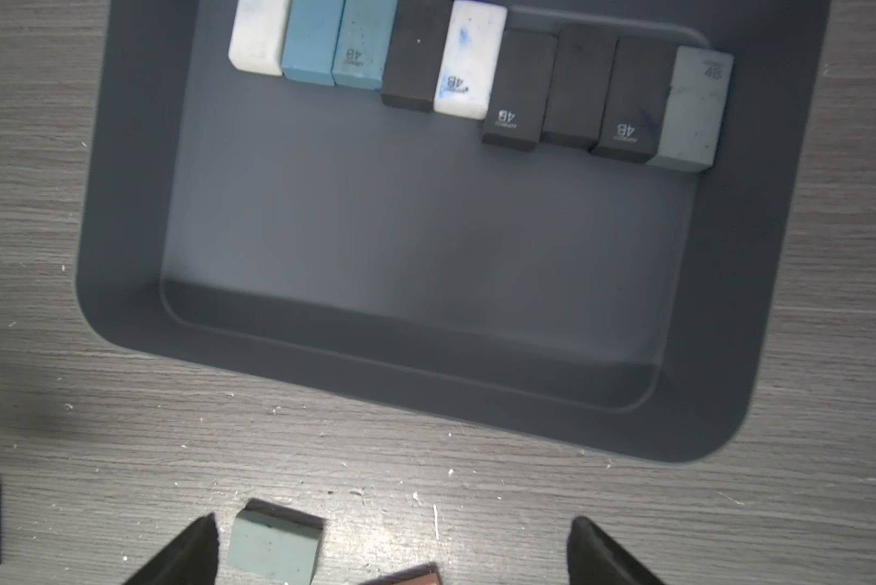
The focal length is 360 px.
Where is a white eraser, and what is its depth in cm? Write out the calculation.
Location: (465, 73)
Edge pixels: (443, 53), (496, 64)
Size in pixels = sqrt((496 - 443)^2 + (64 - 53)^2) = 54 px
Real size ≈ 2.4 cm
Distance = focal length * real size / size in pixels = 360 * 2.4 / 54 = 16.0 cm
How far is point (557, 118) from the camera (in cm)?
16.1
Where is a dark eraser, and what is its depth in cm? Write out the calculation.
Location: (512, 127)
Edge pixels: (493, 84), (547, 95)
Size in pixels = sqrt((547 - 493)^2 + (95 - 84)^2) = 55 px
Real size ≈ 2.4 cm
Distance = focal length * real size / size in pixels = 360 * 2.4 / 55 = 15.7 cm
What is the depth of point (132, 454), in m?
0.20
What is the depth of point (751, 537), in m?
0.17
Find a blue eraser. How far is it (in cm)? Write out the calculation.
Location: (314, 21)
Edge pixels: (286, 36), (336, 42)
Size in pixels = sqrt((336 - 286)^2 + (42 - 36)^2) = 50 px
Real size ≈ 2.4 cm
Distance = focal length * real size / size in pixels = 360 * 2.4 / 50 = 17.3 cm
